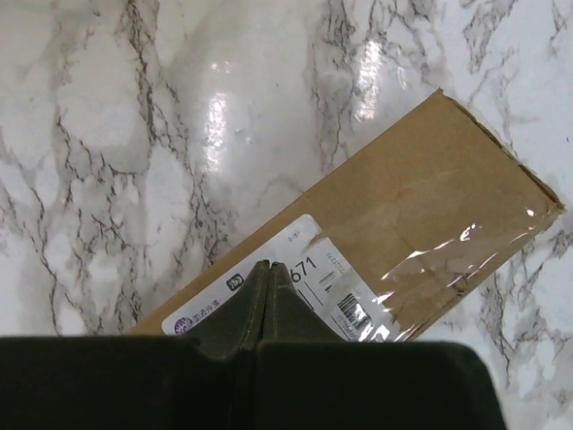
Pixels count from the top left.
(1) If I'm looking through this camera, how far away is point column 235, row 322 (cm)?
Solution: 8.6 centimetres
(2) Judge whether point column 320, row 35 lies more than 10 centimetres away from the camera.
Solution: yes
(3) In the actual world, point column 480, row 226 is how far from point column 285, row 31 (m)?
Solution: 0.154 metres
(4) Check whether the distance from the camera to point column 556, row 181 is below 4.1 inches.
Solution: no
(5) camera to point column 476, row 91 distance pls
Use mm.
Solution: 242 millimetres
